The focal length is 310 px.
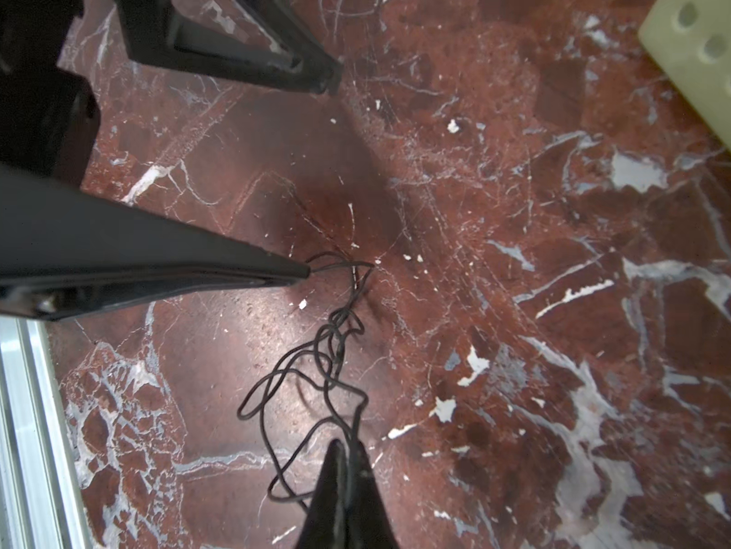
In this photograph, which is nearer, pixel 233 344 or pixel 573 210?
pixel 573 210

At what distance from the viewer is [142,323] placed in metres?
0.183

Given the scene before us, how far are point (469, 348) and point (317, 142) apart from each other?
0.130 m

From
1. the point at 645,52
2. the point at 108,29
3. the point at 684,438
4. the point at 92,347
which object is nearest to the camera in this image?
the point at 684,438

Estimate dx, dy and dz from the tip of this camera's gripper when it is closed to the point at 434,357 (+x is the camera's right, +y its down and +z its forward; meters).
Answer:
(0.040, -0.015, 0.053)

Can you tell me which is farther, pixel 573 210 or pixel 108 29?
pixel 108 29

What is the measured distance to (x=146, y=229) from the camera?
60 millimetres

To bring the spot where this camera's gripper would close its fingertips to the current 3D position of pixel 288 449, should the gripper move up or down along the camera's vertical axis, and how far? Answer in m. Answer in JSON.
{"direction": "down", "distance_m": 0.032}

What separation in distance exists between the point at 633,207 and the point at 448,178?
7.6cm

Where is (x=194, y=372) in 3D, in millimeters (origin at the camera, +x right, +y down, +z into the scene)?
(-99, 53, 171)

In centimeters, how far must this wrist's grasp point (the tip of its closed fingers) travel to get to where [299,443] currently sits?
7.0

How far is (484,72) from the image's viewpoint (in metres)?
0.160

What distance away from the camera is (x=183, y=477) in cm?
16.3

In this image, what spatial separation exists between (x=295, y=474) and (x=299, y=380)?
4.2 centimetres

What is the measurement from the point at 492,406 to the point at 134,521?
205 millimetres

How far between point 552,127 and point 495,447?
136 mm

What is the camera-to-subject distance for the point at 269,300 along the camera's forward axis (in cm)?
16.7

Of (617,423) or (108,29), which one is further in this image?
(108,29)

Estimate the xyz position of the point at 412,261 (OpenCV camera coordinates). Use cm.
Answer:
(2.2, -0.6, 15.4)

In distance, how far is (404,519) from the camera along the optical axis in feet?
0.457

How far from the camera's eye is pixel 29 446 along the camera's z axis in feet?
0.617

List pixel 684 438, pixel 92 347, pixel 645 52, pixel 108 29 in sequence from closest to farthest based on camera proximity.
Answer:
1. pixel 684 438
2. pixel 645 52
3. pixel 92 347
4. pixel 108 29

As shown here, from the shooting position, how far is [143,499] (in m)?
0.167

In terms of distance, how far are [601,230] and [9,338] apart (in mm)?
373

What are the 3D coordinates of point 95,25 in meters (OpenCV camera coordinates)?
(-0.217, -0.187, 0.232)

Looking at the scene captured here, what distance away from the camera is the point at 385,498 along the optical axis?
0.465 feet

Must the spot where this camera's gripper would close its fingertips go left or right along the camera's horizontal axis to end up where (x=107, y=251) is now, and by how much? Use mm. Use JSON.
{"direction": "left", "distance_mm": 41}
